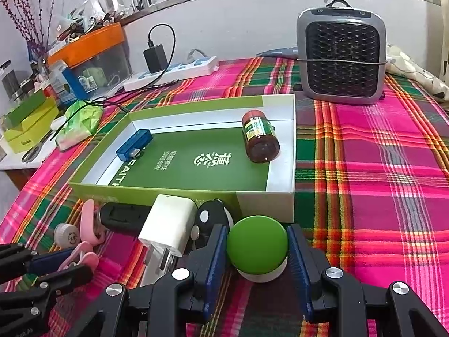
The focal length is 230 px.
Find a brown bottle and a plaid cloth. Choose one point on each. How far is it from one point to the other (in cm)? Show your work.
Brown bottle: pixel (263, 147), depth ≈ 20.2 cm
Plaid cloth: pixel (397, 200), depth ≈ 16.2 cm
Offset in the image plane ≈ 12.2 cm
Depth offset = 20.2 − 16.2 = 4.0 cm
Total distance = √(offset in the image plane² + depth offset²) = √(12.2² + 4.0²) = 12.8 cm
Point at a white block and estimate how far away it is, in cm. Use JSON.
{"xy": [169, 221], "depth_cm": 14.6}
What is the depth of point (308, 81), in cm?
27.4
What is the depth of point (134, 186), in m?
0.219
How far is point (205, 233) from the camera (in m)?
0.146
